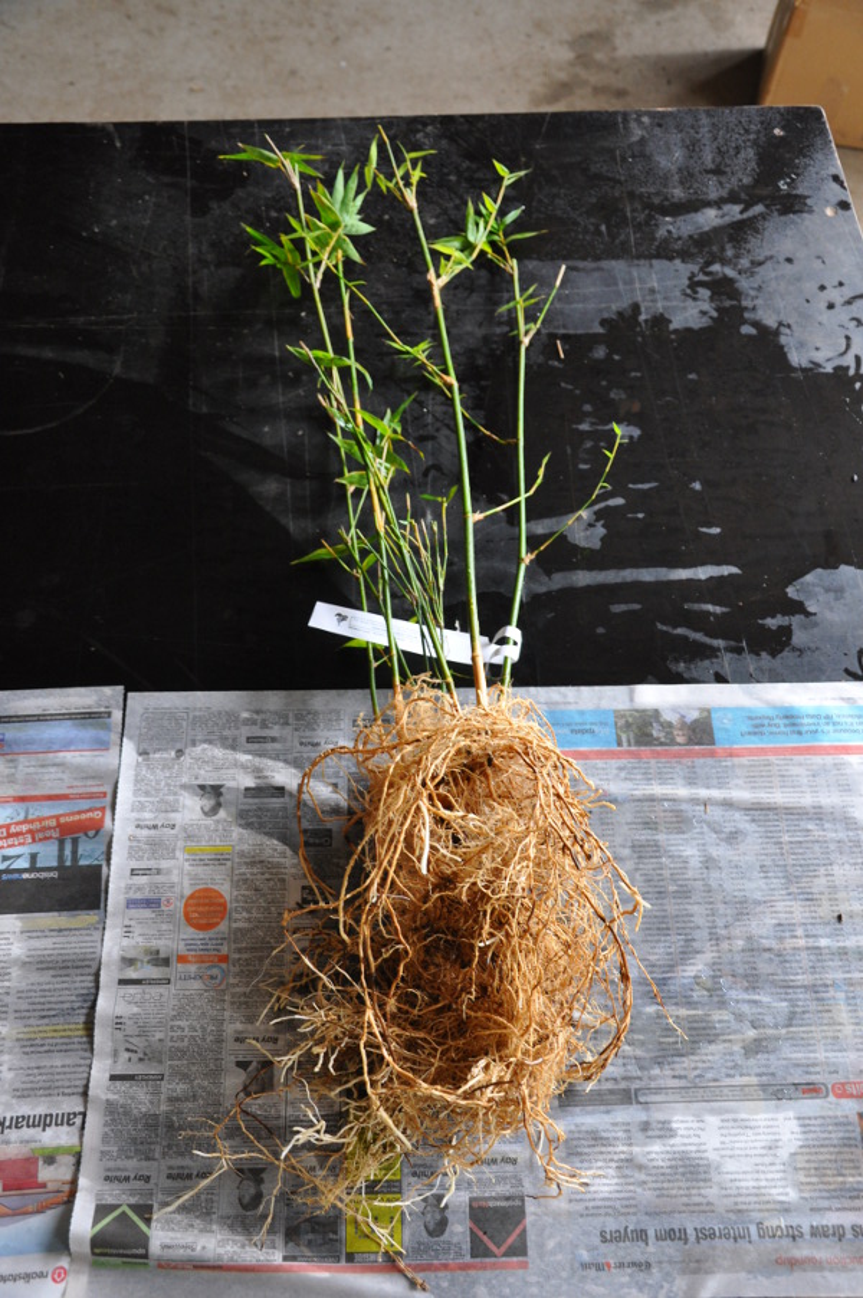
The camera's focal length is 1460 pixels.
How wide must the gripper open to fit around the bare bamboo root in cm? A rough figure will do.
=> around 23 centimeters
Give me the depth of the green bamboo culm located at (377, 434). (in cm) A rough figure will do.
=> around 110 centimeters
Compared to 5 centimeters, is the white plant label wider? (yes/no)
=> no
Tell me how far into the scene the bare bamboo root sits, measured from the camera. (in cm) A rough figure will do.
=> around 95 centimeters
